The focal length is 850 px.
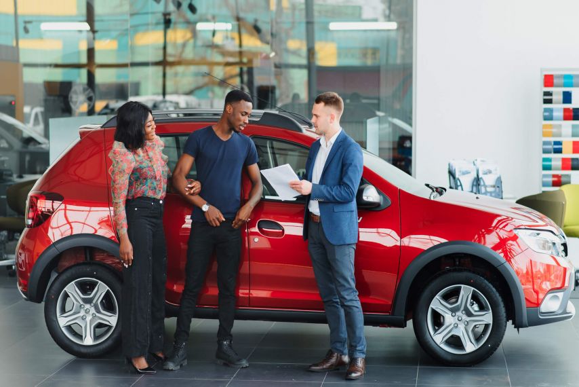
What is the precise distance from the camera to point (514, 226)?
19.3 ft

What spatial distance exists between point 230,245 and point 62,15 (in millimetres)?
6659

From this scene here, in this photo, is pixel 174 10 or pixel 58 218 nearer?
pixel 58 218

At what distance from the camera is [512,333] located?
712 centimetres

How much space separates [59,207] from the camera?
6160 mm

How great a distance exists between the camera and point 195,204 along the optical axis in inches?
229

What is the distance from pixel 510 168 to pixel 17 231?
595 cm

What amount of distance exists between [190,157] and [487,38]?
18.0ft

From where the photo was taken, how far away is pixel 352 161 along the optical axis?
561 cm

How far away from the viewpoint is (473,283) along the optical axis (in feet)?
19.2

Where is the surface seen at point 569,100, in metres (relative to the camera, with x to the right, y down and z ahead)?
(3.22, -1.07, 9.78)

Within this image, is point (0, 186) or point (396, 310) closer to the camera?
point (396, 310)

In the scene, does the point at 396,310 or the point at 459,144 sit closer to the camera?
the point at 396,310

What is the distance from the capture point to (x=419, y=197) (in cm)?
595

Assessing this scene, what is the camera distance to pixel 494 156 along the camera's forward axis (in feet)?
33.4

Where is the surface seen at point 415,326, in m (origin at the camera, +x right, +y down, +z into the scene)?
(0.89, 0.93, 5.97)

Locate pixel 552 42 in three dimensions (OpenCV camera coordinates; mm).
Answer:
(3105, -1783, 10070)

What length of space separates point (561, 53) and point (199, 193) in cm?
589

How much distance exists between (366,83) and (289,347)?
494 cm

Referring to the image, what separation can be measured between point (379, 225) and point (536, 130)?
16.3 feet

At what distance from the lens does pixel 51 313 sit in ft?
20.4
